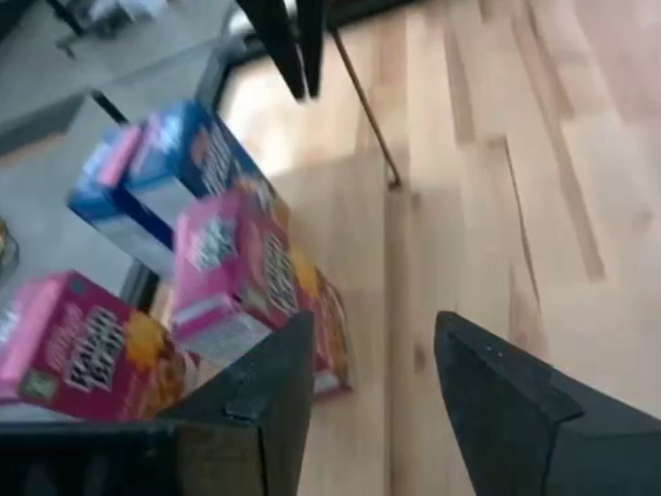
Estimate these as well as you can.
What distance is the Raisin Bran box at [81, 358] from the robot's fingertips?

20.4 cm

